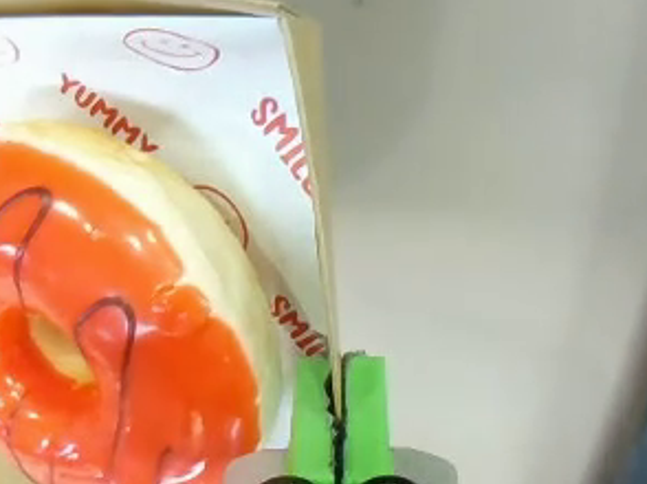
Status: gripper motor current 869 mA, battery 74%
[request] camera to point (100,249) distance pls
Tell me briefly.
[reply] Approximately 5.0 inches.
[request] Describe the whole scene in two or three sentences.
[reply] A glazed donut with dark drizzle sits in an open box lined with white paper printed with words and smiley faces. A gripper with green fingertips is closed around the edge of the box. A plain pale surface fills the right side of the view.
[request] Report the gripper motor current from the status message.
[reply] 869 mA
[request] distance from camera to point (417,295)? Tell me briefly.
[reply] 13.6 inches.
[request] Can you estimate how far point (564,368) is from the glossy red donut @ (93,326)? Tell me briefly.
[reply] Around 10.6 inches, point to point.
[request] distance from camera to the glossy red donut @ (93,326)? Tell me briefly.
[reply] I'd say 5.2 inches.
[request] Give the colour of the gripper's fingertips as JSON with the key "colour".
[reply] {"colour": "green"}
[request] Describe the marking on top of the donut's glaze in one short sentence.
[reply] Thin, dark looping lines are drizzled across the glaze.
